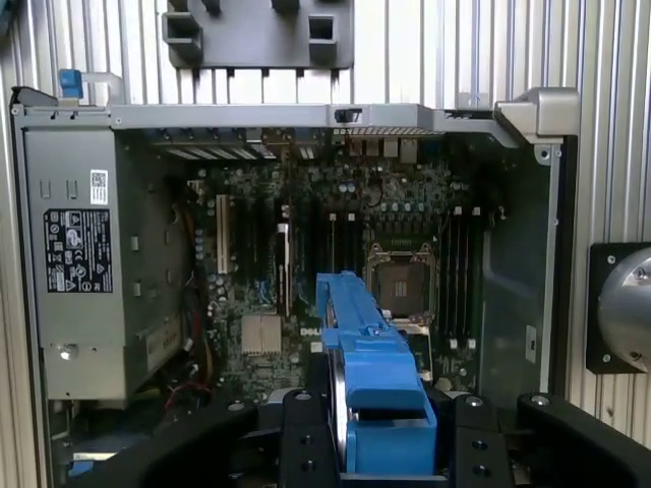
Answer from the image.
<question>How far is the spot at x=349, y=143 from the disk at pixel x=371, y=371? Answer in a sentence.</question>
<answer>Measured in 3D, the distance from the spot at x=349, y=143 to the disk at pixel x=371, y=371 is 35.0 centimeters.</answer>
<question>How far is the spot at x=5, y=128 from the spot at x=415, y=229? Answer in a sentence.</question>
<answer>Measured in 3D, the distance from the spot at x=5, y=128 to the spot at x=415, y=229 is 48.3 centimeters.</answer>
<question>How far is the spot at x=628, y=450 from the spot at x=227, y=208? Answer in a sentence.</question>
<answer>Measured in 3D, the distance from the spot at x=628, y=450 to the spot at x=227, y=208 is 39.7 centimeters.</answer>
<question>How far is the spot at x=616, y=63 from the spot at x=2, y=130? Answer in a sentence.</question>
<answer>Measured in 3D, the distance from the spot at x=616, y=63 to the spot at x=2, y=130 is 70.8 centimeters.</answer>
